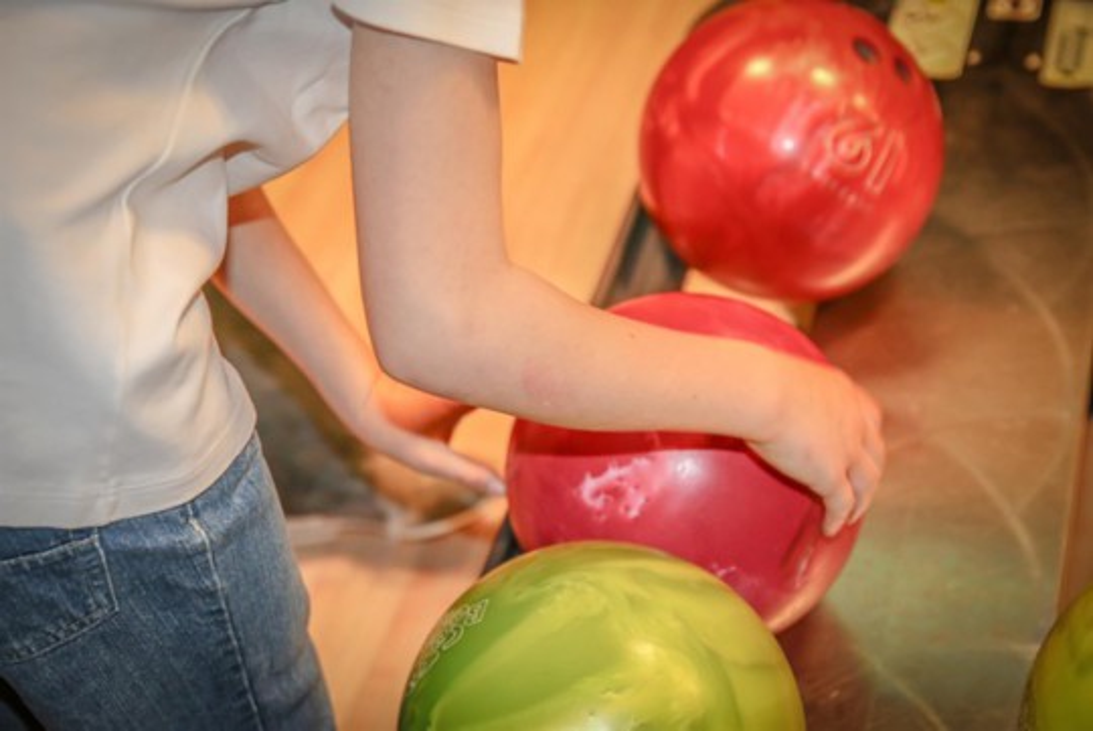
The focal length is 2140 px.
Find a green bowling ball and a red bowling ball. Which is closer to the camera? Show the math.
Green bowling ball: pixel (602, 651), depth ≈ 111.7 cm
Red bowling ball: pixel (685, 482), depth ≈ 126.4 cm
Comparison: 111.7 < 126.4
Closer: green bowling ball
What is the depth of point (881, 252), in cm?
154.9
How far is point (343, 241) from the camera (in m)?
1.830
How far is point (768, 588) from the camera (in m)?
1.292
